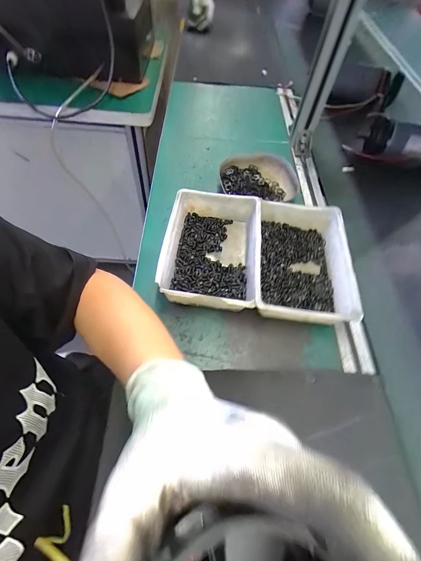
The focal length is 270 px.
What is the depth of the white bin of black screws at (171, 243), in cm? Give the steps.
Edge pixels: (206, 192), (206, 307)
True size ≈ 18.2 cm
Size in the image = 307 - 192 = 115 px
Depth = focal length * true size / size in the image = 270 * 18.2 / 115 = 42.7 cm
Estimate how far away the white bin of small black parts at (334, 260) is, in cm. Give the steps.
Edge pixels: (308, 206), (308, 323)
True size ≈ 18.0 cm
Size in the image = 323 - 206 = 117 px
Depth = focal length * true size / size in the image = 270 * 18.0 / 117 = 41.5 cm
